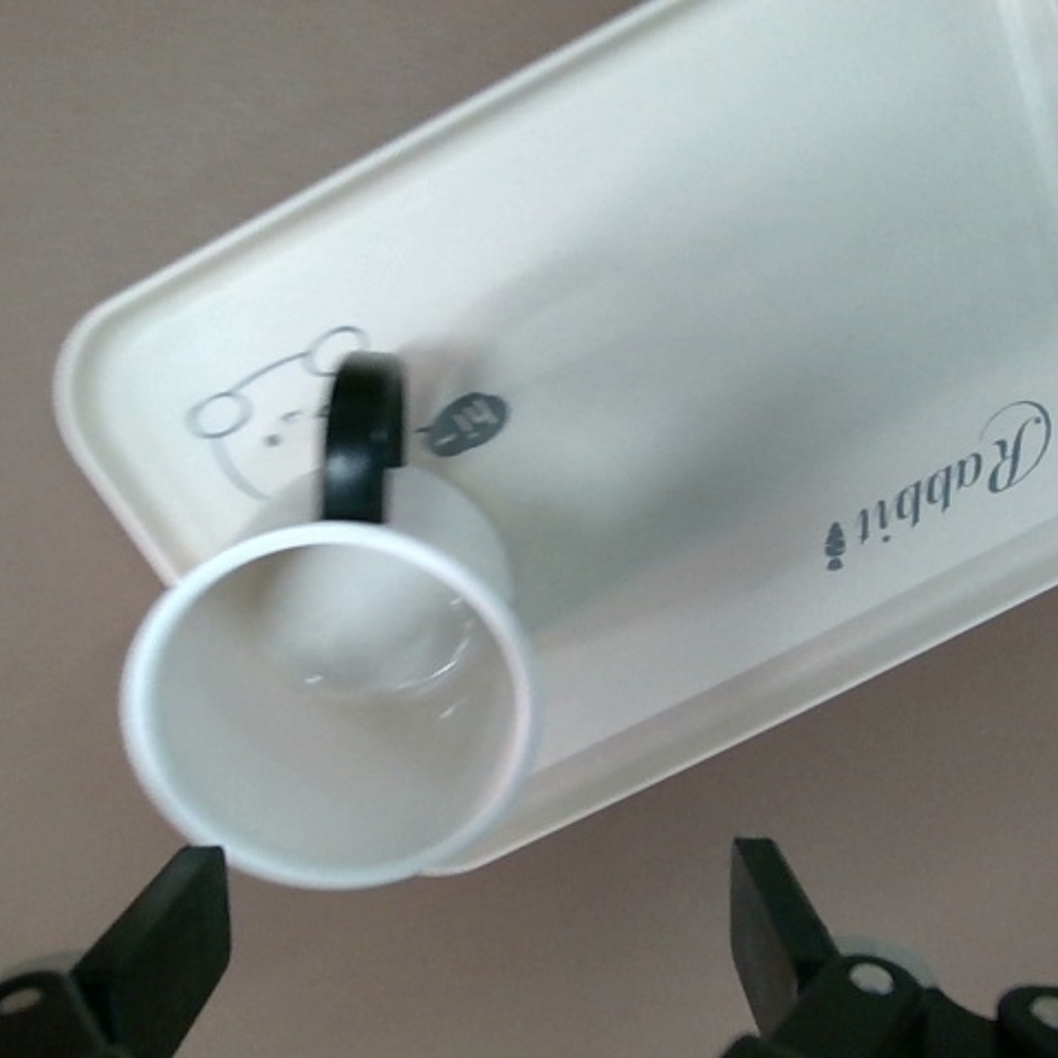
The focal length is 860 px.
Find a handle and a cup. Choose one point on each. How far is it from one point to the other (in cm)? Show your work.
Handle: pixel (362, 424), depth ≈ 19.5 cm
Cup: pixel (327, 695), depth ≈ 28.5 cm
Offset across the image ≈ 8.4 cm
Depth offset = 28.5 - 19.5 = 9.0 cm
Straight-line distance = sqrt(offset across the image^2 + depth offset^2) = sqrt(8.4^2 + 9.0^2) = 12.3 cm
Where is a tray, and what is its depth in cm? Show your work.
Position in the image: (754, 298)
Opposite edges: (496, 89), (805, 708)
Size in pixels = sqrt((805 - 496)^2 + (708 - 89)^2) = 692 px
Real size ≈ 22.7 cm
Distance from the camera = focal length * real size / size in pixels = 860 * 22.7 / 692 = 28.2 cm
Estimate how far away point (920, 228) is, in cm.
26.1
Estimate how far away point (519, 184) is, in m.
0.25
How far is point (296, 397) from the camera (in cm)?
26.1
